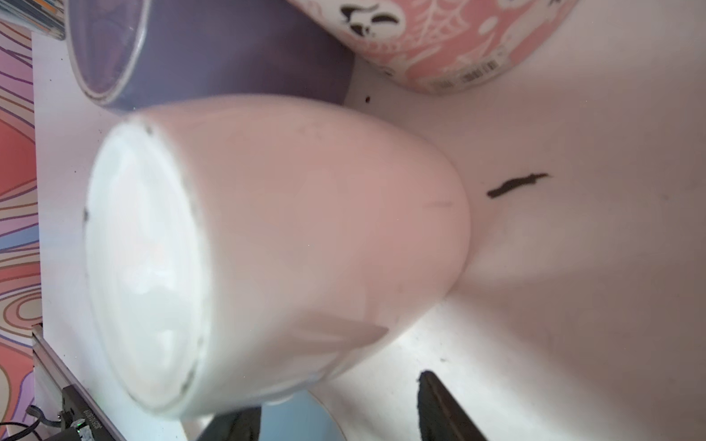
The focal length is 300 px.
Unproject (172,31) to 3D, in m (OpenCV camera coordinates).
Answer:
(-0.050, -0.049, 0.080)

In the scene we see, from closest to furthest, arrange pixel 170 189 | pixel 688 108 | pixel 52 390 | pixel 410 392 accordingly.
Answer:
pixel 170 189 → pixel 688 108 → pixel 410 392 → pixel 52 390

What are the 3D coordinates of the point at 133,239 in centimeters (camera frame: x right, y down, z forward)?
(-4.1, 0.3, 5.3)

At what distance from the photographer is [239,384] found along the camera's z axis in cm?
5.1

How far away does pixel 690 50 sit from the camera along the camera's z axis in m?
0.088

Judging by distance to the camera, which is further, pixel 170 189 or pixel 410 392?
pixel 410 392

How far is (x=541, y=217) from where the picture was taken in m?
0.108

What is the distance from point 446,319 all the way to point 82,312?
46.1 centimetres

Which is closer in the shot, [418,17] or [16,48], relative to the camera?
[418,17]

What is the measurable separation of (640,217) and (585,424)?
0.065 meters

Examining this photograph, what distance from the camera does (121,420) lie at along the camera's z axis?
1.027 feet

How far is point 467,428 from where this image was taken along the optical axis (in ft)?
0.234

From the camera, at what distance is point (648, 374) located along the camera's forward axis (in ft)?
0.318

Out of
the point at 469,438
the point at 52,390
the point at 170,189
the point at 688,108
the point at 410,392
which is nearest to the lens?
the point at 170,189

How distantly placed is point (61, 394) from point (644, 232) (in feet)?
2.119

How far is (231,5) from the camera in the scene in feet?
0.282

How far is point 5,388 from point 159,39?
76.6 cm

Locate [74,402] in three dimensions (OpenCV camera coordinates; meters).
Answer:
(-0.364, 0.223, 0.369)

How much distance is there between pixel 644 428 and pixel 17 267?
0.776 metres

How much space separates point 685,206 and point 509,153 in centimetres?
4.6

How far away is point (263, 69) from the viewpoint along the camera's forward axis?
102 mm

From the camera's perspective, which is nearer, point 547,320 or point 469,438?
point 469,438

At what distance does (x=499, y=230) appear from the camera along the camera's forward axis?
0.377 feet
